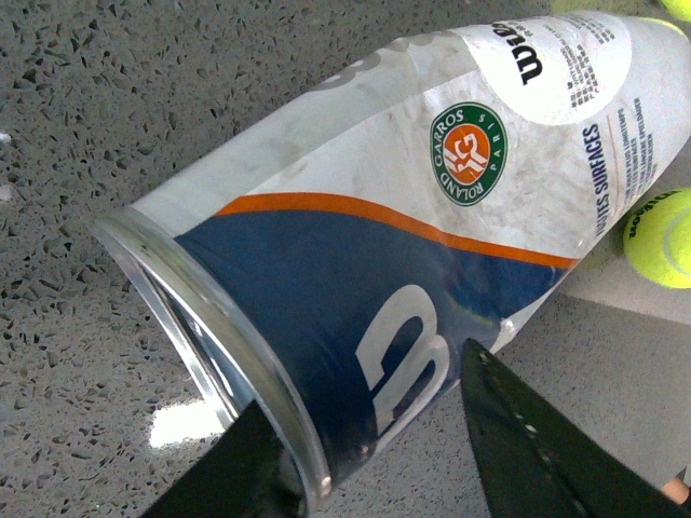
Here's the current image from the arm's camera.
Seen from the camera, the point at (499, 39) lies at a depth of 12.2cm.
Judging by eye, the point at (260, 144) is 8.7cm from the camera.
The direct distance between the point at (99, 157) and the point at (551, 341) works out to 26.2cm.
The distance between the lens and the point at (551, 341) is 27.0cm.
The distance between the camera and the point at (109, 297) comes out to 11.7cm.
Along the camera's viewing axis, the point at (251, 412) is 7.5cm out.
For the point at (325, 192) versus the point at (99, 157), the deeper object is the point at (99, 157).
